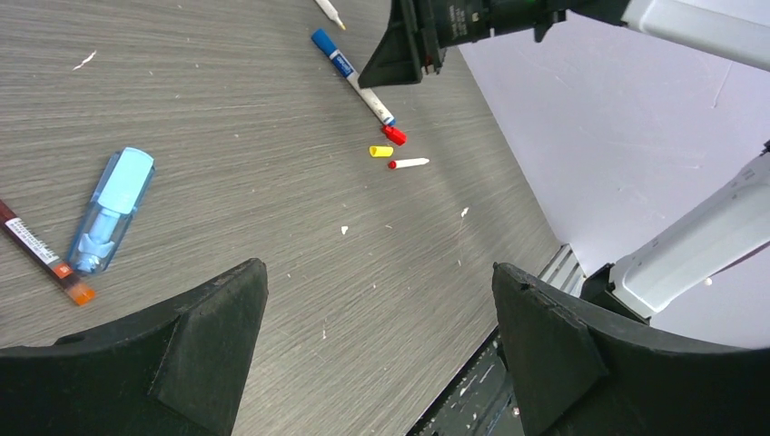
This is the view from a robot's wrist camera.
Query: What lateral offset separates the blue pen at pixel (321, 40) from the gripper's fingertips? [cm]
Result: left 7.2cm
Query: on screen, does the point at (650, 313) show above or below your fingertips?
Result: below
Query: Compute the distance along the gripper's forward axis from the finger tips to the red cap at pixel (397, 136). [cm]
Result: around 31.8cm
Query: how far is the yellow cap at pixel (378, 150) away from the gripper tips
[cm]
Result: around 32.9cm
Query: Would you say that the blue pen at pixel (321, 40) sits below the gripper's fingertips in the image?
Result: no
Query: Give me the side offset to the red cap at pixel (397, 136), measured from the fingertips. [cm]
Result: right 1.8cm
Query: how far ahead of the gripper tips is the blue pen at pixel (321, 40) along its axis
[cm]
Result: around 37.9cm
